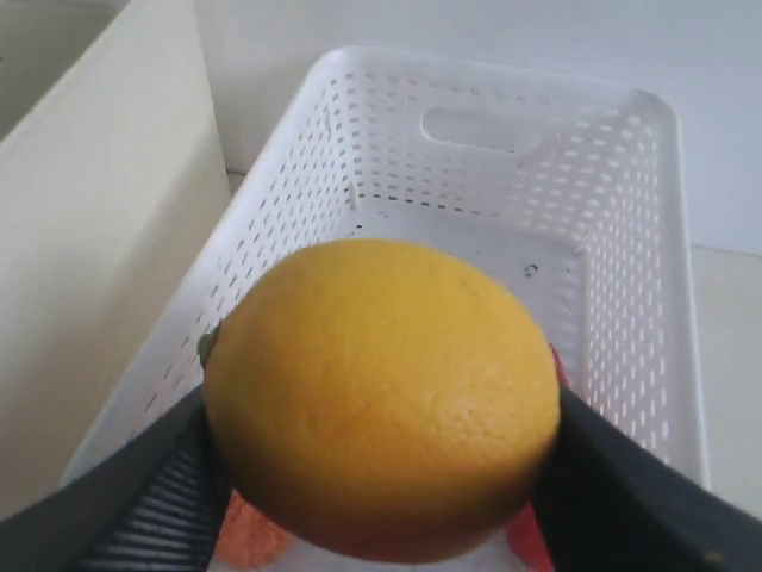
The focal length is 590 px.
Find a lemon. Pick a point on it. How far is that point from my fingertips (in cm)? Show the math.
Where the fingertips would meet: at (386, 427), depth ≈ 12.0 cm
Lemon: at (381, 380), depth ≈ 8.2 cm
Forward = object depth − fingertip depth = 8.2 − 12.0 = -3.8 cm
Right of the fingertips ≈ -0.1 cm
Down from the fingertips ≈ -1.7 cm
Total distance = √(forward² + right² + down²) = √((-3.8)² + (-0.1)² + (-1.7)²) = 4.2 cm
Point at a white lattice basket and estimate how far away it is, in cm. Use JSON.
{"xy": [595, 179], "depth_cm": 26.5}
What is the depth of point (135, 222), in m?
0.200
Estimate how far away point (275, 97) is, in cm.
28.7
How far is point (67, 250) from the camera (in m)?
0.165
